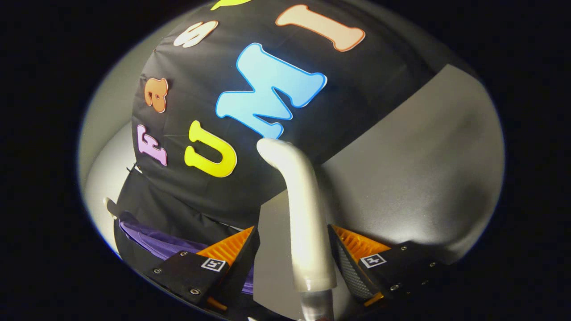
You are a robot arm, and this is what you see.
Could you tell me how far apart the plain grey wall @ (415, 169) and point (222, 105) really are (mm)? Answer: 569 millimeters
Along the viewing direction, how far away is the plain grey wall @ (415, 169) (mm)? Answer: 116 millimeters
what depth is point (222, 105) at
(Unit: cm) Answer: 45.3 centimeters
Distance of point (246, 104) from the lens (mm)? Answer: 445 millimeters
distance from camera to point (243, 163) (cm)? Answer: 64.1 centimeters
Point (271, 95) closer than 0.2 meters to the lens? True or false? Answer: false
